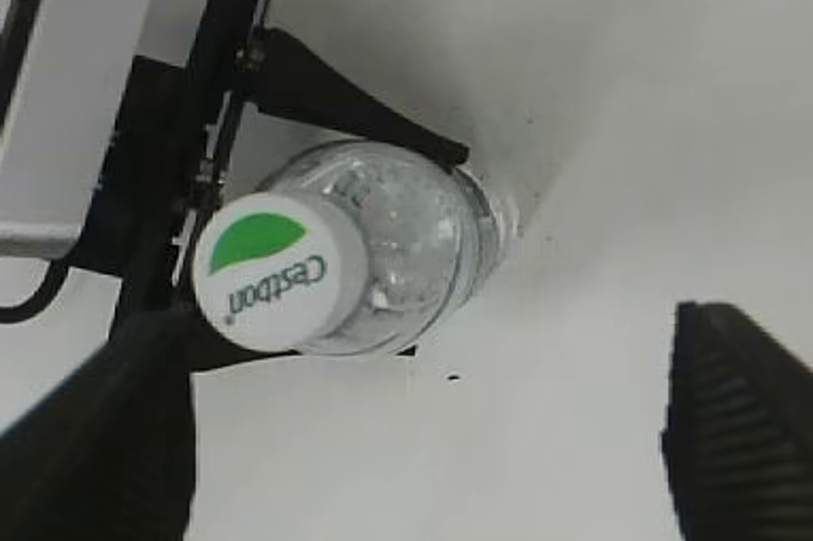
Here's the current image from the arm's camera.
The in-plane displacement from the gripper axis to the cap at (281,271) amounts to 0.028 m left and 0.029 m down.
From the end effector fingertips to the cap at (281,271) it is 0.087 m.
